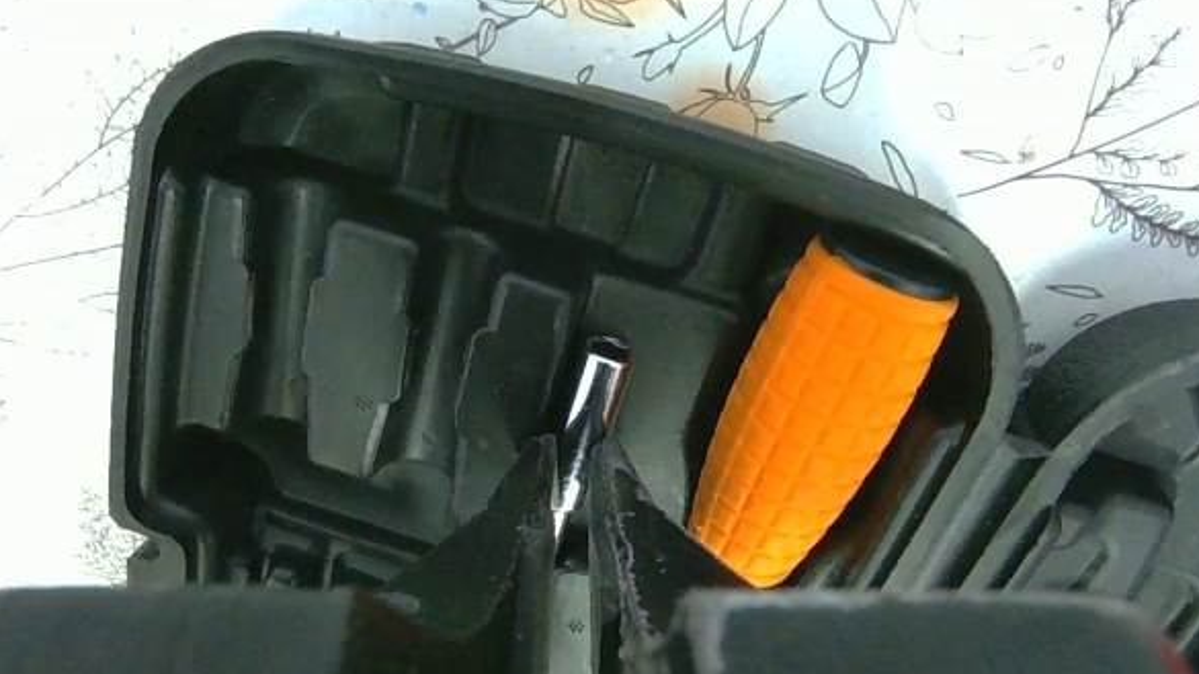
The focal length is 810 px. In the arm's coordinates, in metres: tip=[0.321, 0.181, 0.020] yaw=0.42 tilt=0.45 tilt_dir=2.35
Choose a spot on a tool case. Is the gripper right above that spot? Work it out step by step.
Tool case: at (380, 242)
Spot straight below the gripper: (591, 400)
Error right in the image ≈ -0.033 m
Error up in the image ≈ 0.040 m
Image right, in the arm's axes = (cos(yaw), sin(yaw)) = (cos(0.42), sin(0.42)) = (0.913, 0.408)
Image up, in the arm's axes = (-sin(yaw), cos(yaw)) = (-0.408, 0.913)
Move = error right · image right + error up · image up = -0.033 · (0.913, 0.408) + 0.040 · (-0.408, 0.913) = (-0.046, 0.023) m
New position = tip + move = (0.321, 0.181) + (-0.046, 0.023) = (0.275, 0.204) m
Distance to move = √((-0.046)² + 0.023²) = 0.051 m
Lined up (within 0.02 m)? 0.051 ≥ 0.02, so no
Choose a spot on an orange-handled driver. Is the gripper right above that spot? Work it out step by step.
Orange-handled driver: at (849, 337)
Spot straight below the gripper: (591, 400)
Error right in the image ≈ 0.043 m
Error up in the image ≈ 0.035 m
Image right, in the arm's axes = (cos(yaw), sin(yaw)) = (cos(0.42), sin(0.42)) = (0.913, 0.408)
Image up, in the arm's axes = (-sin(yaw), cos(yaw)) = (-0.408, 0.913)
Move = error right · image right + error up · image up = 0.043 · (0.913, 0.408) + 0.035 · (-0.408, 0.913) = (0.025, 0.049) m
New position = tip + move = (0.321, 0.181) + (0.025, 0.049) = (0.346, 0.230) m
Distance to move = √(0.025² + 0.049²) = 0.055 m
Lined up (within 0.02 m)? 0.055 ≥ 0.02, so no
